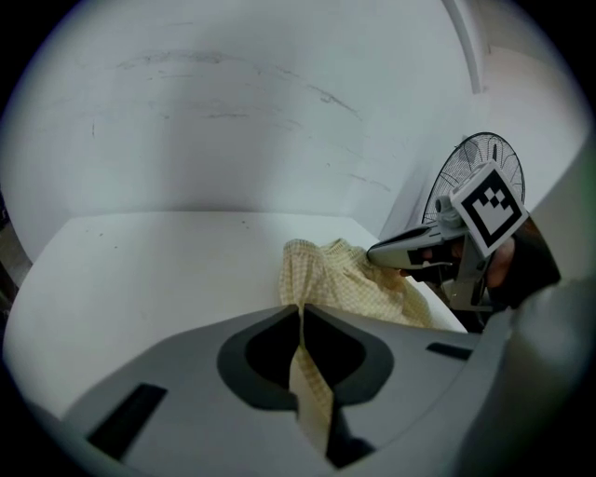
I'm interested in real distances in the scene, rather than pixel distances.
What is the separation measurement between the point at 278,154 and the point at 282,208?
13.2 centimetres

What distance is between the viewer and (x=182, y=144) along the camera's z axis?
17.7cm

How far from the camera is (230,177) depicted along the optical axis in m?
0.255

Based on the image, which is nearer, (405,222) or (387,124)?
(387,124)

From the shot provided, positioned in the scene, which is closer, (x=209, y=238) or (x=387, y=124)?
(x=209, y=238)

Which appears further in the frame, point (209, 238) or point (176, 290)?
point (209, 238)

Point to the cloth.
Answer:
(308, 373)

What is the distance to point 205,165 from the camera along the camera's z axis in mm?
219

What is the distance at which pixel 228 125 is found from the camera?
19.3cm

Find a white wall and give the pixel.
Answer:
(279,102)

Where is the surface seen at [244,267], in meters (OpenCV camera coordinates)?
(-0.076, 0.040, 0.189)

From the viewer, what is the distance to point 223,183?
0.256 m

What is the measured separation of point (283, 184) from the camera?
315 millimetres

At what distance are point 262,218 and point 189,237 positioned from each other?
0.502 feet

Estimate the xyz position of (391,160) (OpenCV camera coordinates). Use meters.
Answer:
(0.327, -0.277, 0.401)

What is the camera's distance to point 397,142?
35.8cm

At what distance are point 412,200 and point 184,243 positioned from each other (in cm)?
96.0

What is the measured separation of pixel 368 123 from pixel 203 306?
50.5cm

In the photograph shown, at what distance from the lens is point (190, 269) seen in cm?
15.7
